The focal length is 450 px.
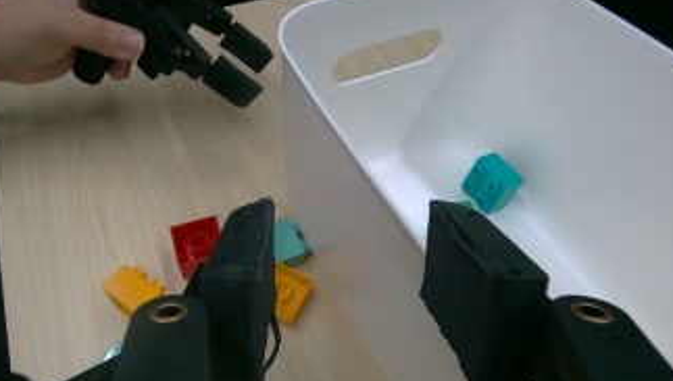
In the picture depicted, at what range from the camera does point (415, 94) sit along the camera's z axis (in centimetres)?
34.2

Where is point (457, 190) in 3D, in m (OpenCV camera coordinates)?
(0.094, 0.000, 0.361)

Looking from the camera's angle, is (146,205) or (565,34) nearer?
(565,34)

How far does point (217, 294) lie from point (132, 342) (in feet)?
0.047

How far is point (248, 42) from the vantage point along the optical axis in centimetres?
36.3

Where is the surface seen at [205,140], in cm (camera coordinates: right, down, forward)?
(-11.1, -4.2, 37.8)

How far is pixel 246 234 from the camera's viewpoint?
83 millimetres

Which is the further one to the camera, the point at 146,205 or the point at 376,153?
the point at 376,153

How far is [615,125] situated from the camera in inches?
10.85

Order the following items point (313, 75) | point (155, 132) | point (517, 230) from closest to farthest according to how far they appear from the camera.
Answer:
point (313, 75)
point (517, 230)
point (155, 132)

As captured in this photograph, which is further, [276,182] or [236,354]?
[276,182]

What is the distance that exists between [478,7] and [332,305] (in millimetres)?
217

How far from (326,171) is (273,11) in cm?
35.5

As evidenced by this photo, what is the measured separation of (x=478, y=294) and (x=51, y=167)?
36.8cm

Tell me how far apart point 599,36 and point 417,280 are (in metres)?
0.195

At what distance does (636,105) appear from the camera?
261 millimetres

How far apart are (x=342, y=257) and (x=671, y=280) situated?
0.633 feet

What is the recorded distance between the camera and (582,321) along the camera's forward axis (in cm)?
6.7

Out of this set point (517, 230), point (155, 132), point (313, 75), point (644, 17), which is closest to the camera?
point (313, 75)

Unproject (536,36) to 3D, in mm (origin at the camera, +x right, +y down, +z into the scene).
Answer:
(127, -98, 297)

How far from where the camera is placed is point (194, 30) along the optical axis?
47.6cm

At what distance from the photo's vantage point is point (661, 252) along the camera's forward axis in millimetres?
272

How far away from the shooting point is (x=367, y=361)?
27.5cm
